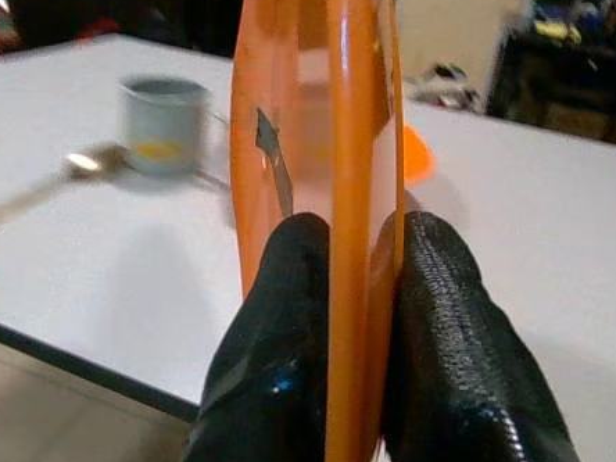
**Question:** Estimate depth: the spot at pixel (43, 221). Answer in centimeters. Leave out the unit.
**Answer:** 43.1

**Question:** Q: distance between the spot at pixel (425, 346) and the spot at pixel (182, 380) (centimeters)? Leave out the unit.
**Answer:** 27.0

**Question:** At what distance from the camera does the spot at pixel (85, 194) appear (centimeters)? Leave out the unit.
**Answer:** 47.3

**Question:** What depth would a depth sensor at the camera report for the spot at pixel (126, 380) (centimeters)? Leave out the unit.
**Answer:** 31.0

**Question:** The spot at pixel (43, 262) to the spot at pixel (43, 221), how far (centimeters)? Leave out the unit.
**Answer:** 5.6

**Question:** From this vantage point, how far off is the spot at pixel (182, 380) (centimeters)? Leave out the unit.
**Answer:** 31.2

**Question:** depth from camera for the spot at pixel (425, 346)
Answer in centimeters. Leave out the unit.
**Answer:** 6.5

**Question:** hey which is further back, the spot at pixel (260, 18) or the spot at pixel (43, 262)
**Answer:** spot at pixel (43, 262)

